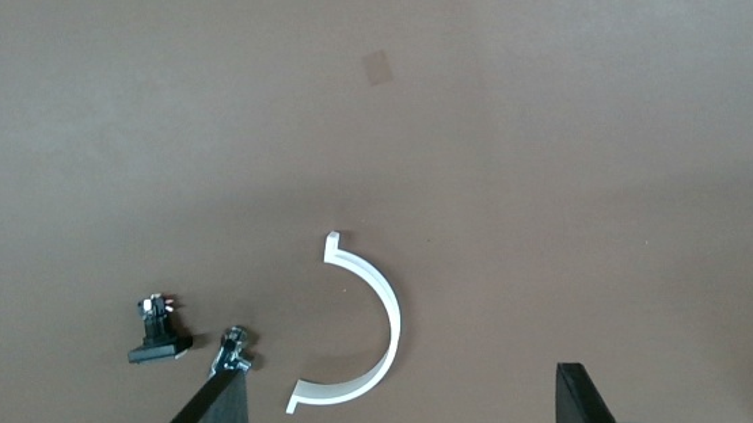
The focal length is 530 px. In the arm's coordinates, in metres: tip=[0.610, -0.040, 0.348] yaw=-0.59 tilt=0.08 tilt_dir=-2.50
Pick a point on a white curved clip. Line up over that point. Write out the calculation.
White curved clip: at (307, 391)
Where the gripper would land: (436, 182)
Gap right in the image ≈ -0.140 m
Gap up in the image ≈ -0.217 m
Image right, in the arm's axes = (cos(yaw), sin(yaw)) = (cos(-0.59), sin(-0.59)) = (0.831, -0.556)
Image up, in the arm's axes = (-sin(yaw), cos(yaw)) = (0.556, 0.831)
Move = gap right * image right + gap up * image up = -0.140 * (0.831, -0.556) + (-0.217) * (0.556, 0.831) = (-0.237, -0.102) m
New position = tip + move = (0.610, -0.040) + (-0.237, -0.102) = (0.373, -0.142) m
Distance to move = sqrt((-0.237)^2 + (-0.102)^2) = 0.258 m
Lined up already (within 0.02 m)? 0.258 >= 0.02, so no
